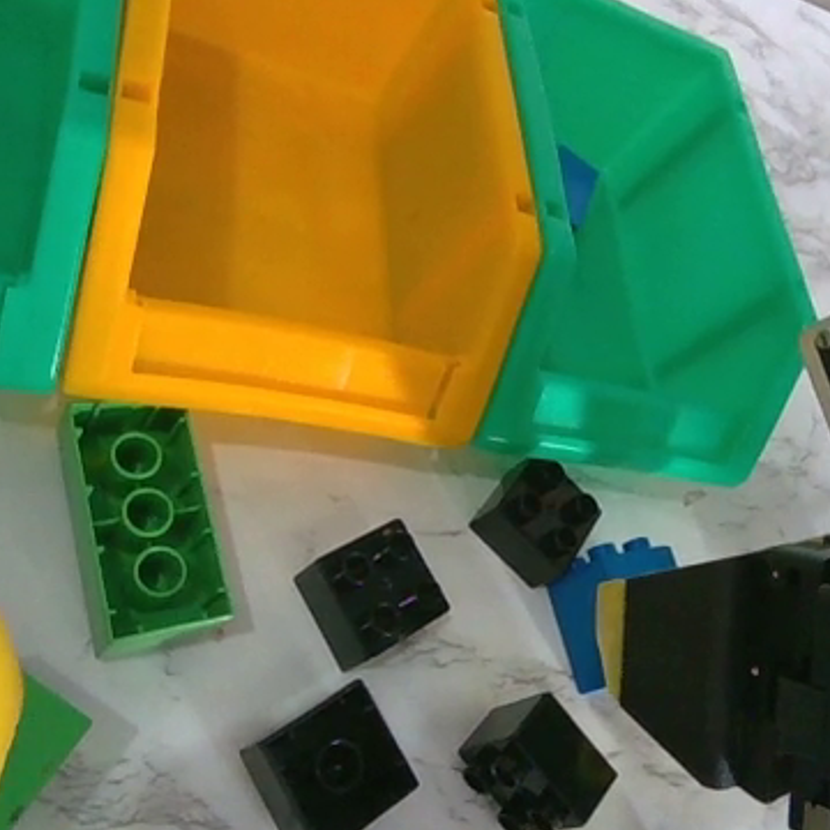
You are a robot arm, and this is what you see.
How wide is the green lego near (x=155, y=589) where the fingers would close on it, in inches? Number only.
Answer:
1.3
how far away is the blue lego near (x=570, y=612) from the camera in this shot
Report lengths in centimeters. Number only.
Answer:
30.0
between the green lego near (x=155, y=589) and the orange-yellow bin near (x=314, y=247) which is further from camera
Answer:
orange-yellow bin
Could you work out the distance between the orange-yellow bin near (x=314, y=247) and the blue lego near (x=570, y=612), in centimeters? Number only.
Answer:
15.5
